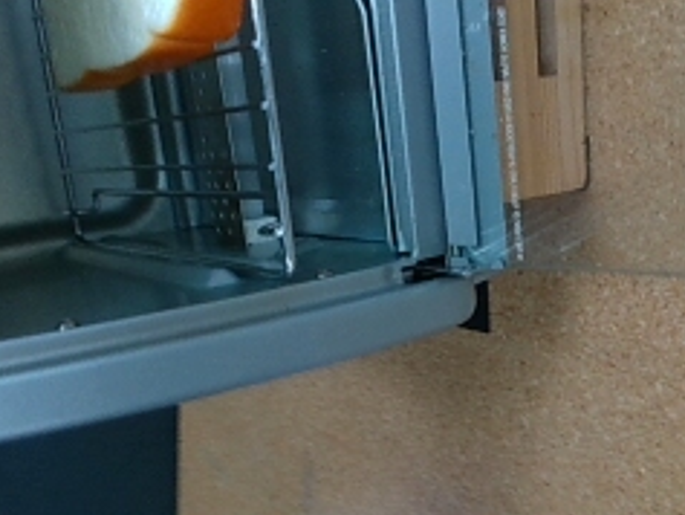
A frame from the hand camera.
- In this photo, does the spot at pixel (449, 39) lie less than 100 millimeters from the point the shot was taken from?
- no
- Which is farther out, the spot at pixel (351, 105) or the spot at pixel (226, 441)? Reply in plain English.
- The spot at pixel (226, 441), I'd say.
- Judging by depth only, is the spot at pixel (10, 21) nearer to the viewer than the spot at pixel (302, 70)?
- no
- Checking: how far is the spot at pixel (351, 105) from the spot at pixel (449, 39) in millimeters? Reply in plain English.
- I'd say 50 millimeters.
- From the camera, how far is the spot at pixel (628, 481) in millimeters? Reply in plain English.
- 352 millimeters from the camera.
- Camera distance of the spot at pixel (640, 18) in millimeters? Reply in plain English.
- About 308 millimeters.
- Please estimate how far the spot at pixel (226, 441) lies from the spot at pixel (640, 18). I need it in millimeters. Reply in plain English.
- 491 millimeters or so.
